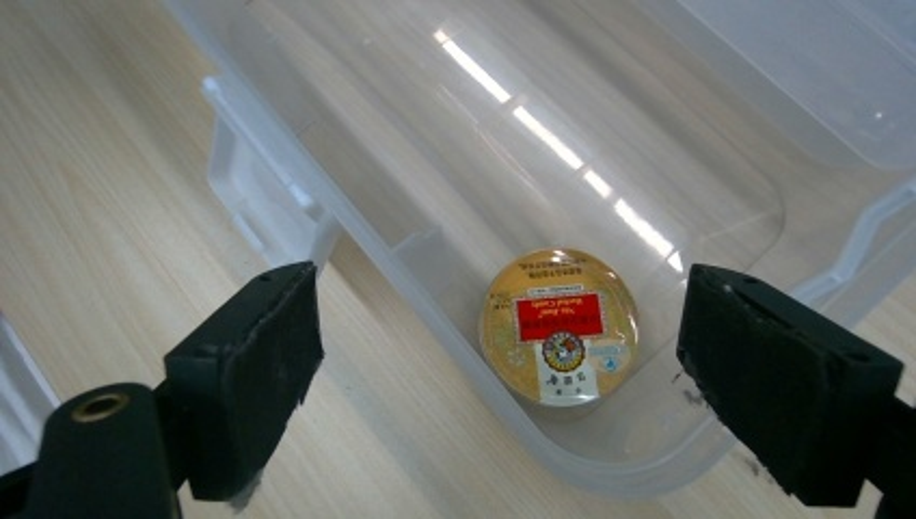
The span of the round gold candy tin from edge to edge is 67mm.
